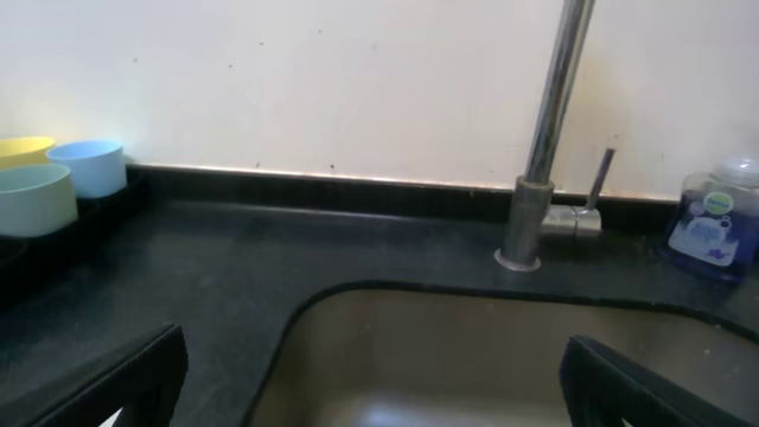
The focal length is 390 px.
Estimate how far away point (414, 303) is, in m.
0.379
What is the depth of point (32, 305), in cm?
33.9
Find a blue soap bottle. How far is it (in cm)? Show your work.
Location: (715, 225)
Edge pixels: (712, 171), (712, 276)
Span in the image = 276 - 171 = 105 px
Real span ≈ 11.4 cm
Distance = focal length × real span / span in the image = 390 × 11.4 / 105 = 42.3 cm
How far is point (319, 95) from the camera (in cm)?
48.6
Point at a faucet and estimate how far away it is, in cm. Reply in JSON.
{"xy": [549, 131], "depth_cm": 35.5}
